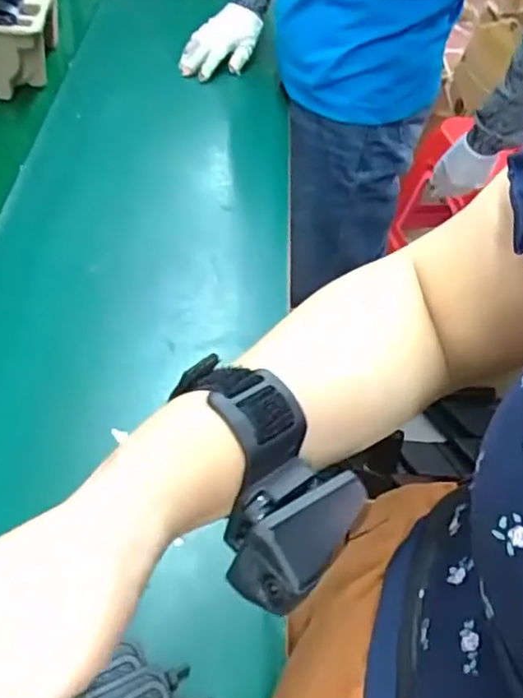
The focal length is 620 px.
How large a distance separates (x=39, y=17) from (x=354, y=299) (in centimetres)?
80.5

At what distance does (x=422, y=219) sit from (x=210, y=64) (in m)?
0.903

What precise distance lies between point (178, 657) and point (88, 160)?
2.240 ft

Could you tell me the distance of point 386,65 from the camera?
0.842 m

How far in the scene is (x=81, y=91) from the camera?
993 mm

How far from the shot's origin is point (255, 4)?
3.379 ft

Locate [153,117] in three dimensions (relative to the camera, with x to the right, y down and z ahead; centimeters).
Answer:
(-16.9, -36.0, 95.9)

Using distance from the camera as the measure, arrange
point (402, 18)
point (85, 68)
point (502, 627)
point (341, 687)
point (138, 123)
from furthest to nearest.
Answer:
point (85, 68), point (138, 123), point (402, 18), point (341, 687), point (502, 627)

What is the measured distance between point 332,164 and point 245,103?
7.32 inches

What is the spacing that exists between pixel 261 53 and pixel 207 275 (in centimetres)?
54.1

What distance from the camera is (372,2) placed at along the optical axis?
31.97 inches

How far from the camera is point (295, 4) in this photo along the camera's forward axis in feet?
2.942

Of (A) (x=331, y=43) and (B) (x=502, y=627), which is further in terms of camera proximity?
(A) (x=331, y=43)

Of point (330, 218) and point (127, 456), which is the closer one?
point (127, 456)

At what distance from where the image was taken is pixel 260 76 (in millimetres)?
1052

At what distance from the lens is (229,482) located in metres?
0.231

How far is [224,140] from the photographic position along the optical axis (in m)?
0.880

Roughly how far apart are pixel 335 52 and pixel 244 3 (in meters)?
0.278

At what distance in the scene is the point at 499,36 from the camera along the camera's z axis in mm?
1691

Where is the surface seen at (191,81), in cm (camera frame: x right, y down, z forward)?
(-11.6, -43.8, 101.3)

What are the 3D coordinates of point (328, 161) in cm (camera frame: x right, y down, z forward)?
(10.2, -28.6, 95.0)

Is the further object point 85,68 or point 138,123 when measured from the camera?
point 85,68

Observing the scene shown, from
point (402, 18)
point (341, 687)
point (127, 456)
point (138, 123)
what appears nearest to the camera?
point (127, 456)
